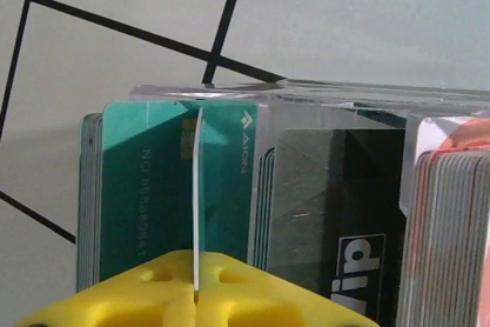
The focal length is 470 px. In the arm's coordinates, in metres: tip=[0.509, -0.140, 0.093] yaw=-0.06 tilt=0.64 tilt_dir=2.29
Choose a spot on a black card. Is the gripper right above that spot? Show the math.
Black card: at (340, 212)
Spot straight below the gripper: (232, 246)
Error right in the image ≈ 0.023 m
Error up in the image ≈ 0.008 m
Image right, in the arm's axes = (cos(yaw), sin(yaw)) = (cos(-0.06), sin(-0.06)) = (0.998, -0.060)
Image up, in the arm's axes = (-sin(yaw), cos(yaw)) = (0.060, 0.998)
Move = error right × image right + error up × image up = 0.023 × (0.998, -0.060) + 0.008 × (0.060, 0.998) = (0.023, 0.007) m
Goal = tip + move = (0.509, -0.140) + (0.023, 0.007) = (0.532, -0.133) m
Length of the move = √(0.023² + 0.007²) = 0.024 m
Lined up (within 0.02 m)? 0.024 ≥ 0.02, so no
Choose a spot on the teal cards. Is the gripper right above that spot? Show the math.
Teal cards: at (146, 188)
Spot straight below the gripper: (232, 246)
Error right in the image ≈ -0.018 m
Error up in the image ≈ 0.015 m
Image right, in the arm's axes = (cos(yaw), sin(yaw)) = (cos(-0.06), sin(-0.06)) = (0.998, -0.060)
Image up, in the arm's axes = (-sin(yaw), cos(yaw)) = (0.060, 0.998)
Move = error right × image right + error up × image up = -0.018 × (0.998, -0.060) + 0.015 × (0.060, 0.998) = (-0.017, 0.016) m
Goal = tip + move = (0.509, -0.140) + (-0.017, 0.016) = (0.492, -0.124) m
Length of the move = √((-0.017)² + 0.016²) = 0.023 m
Lined up (within 0.02 m)? 0.023 ≥ 0.02, so no
